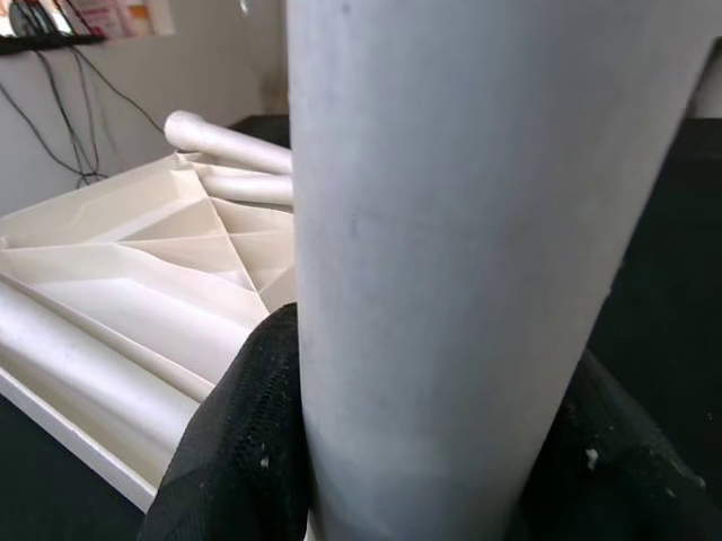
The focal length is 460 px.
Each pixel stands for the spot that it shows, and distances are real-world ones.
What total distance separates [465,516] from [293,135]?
55mm

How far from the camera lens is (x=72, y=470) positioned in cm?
20.6

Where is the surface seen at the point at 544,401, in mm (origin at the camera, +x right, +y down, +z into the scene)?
(23, 17, 57)

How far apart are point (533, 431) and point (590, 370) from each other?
0.014 m

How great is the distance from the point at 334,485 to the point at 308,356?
20mm

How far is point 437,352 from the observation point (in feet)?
0.168

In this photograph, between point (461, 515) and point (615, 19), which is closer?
point (615, 19)

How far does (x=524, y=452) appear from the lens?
6.0 cm

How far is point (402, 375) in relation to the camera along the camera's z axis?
5.3cm

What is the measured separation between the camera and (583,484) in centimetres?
5.9

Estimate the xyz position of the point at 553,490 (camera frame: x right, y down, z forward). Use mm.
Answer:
(26, 30, 63)

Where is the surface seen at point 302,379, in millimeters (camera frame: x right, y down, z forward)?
(-8, 15, 63)

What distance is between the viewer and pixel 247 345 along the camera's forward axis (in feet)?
0.230

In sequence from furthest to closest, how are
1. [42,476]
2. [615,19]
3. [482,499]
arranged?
[42,476], [482,499], [615,19]

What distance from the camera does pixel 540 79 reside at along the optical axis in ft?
0.140

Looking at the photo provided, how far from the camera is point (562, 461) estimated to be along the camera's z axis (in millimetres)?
61

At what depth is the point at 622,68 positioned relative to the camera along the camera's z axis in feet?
0.141

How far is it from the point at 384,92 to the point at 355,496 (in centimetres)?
5.2

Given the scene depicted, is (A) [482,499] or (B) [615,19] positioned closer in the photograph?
(B) [615,19]

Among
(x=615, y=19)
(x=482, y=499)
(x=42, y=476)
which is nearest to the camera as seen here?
(x=615, y=19)

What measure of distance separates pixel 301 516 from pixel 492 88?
0.060m

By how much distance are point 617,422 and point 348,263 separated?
41 mm
